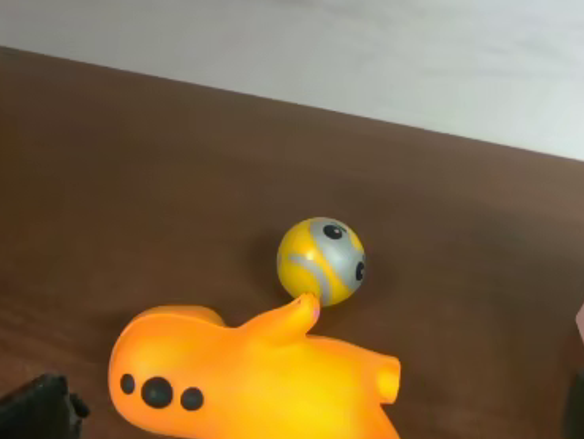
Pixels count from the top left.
(1) I need to know if the spot at pixel (x=518, y=404) is closer than 680 mm to the camera. Reply YES or NO.
Solution: YES
(2) How much is the distance from the spot at pixel (x=518, y=404) to the spot at pixel (x=488, y=0)?
Solution: Straight-line distance, the spot at pixel (x=518, y=404) to the spot at pixel (x=488, y=0): 405 mm.
(3) Guess how far the spot at pixel (x=434, y=255) is from the lens.
Solution: The camera sees the spot at pixel (x=434, y=255) at a depth of 398 mm.
(4) Given the spot at pixel (x=322, y=322) and the spot at pixel (x=500, y=157), return the one closer to the camera.
Solution: Between the spot at pixel (x=322, y=322) and the spot at pixel (x=500, y=157), the one more in the foreground is the spot at pixel (x=322, y=322).
